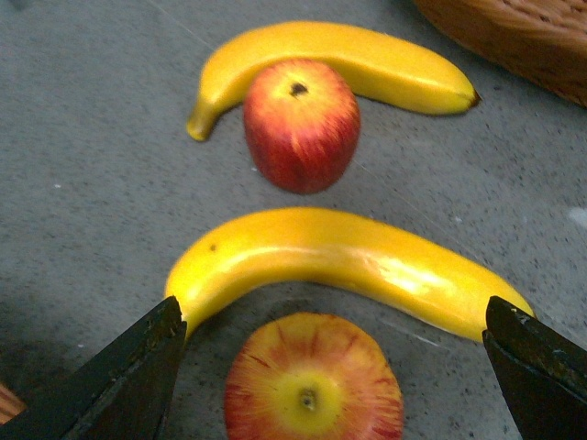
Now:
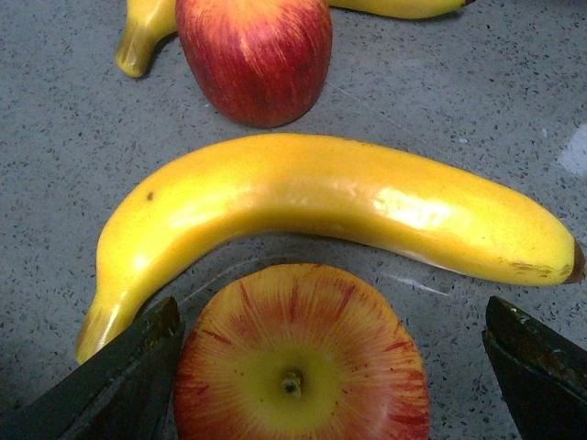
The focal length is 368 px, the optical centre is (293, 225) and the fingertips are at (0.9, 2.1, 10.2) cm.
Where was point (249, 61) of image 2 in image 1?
[296, 152]
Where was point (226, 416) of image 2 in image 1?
[261, 417]
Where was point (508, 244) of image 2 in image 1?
[481, 312]
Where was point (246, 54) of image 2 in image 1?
[295, 147]
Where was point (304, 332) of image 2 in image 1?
[320, 364]
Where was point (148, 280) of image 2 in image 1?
[203, 310]
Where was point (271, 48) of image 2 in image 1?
[314, 144]
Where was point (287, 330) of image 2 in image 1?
[308, 362]
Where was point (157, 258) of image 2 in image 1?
[212, 295]
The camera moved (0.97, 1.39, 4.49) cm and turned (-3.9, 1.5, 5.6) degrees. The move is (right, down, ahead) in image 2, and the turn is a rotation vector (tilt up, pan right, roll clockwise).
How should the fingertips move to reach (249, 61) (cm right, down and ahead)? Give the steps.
Match in image 1: (296, 152)
Lens distortion: small
Without the rotation = (296, 152) rotated by (3.9, -1.5, -5.6) degrees = (278, 126)
Shift in y = 126 - 61 = 65 px
Pixels from centre = 126 - 225 = -99 px
Depth = (focal length · move down - pixels from centre · move ahead) / shift = (368 · 1.39 - (-99) · 4.49) / 65 = (511.52 - (-444.51)) / 65 = 956.03 / 65 = 14.7 cm
Right of the camera = (x - centre x) · depth / focal length = (249 - 293) · 14.7 / 368 = -1.8 cm
Down from the camera = (y - centre y) · depth / focal length = (61 - 225) · 14.7 / 368 = -6.6 cm
From the fingertips = (right, down, depth) - fingertips = (-1.8, -6.6, 14.7) - (0.9, 2.1, 10.2) = (-2.7, -8.7, 4.5) cm
Between the fingers? no
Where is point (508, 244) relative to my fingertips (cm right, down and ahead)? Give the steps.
Match in image 1: (481, 312)
Lens distortion: small
Without the rotation = (481, 312) rotated by (3.9, -1.5, -5.6) degrees = (473, 267)
Shift in x = 473 - 508 = -35 px
Pixels from centre = 473 - 293 = 180 px
Depth = (focal length · move right - pixels from centre · move ahead) / shift = (368 · 0.97 - 180 · 4.49) / (-35) = (356.96 - 808.2) / (-35) = -451.24 / (-35) = 12.9 cm
Right of the camera = (x - centre x) · depth / focal length = (508 - 293) · 12.9 / 368 = 7.5 cm
Down from the camera = (y - centre y) · depth / focal length = (244 - 225) · 12.9 / 368 = 0.7 cm
From the fingertips = (right, down, depth) - fingertips = (7.5, 0.7, 12.9) - (0.9, 2.1, 10.2) = (6.6, -1.4, 2.7) cm
Between the fingers? no
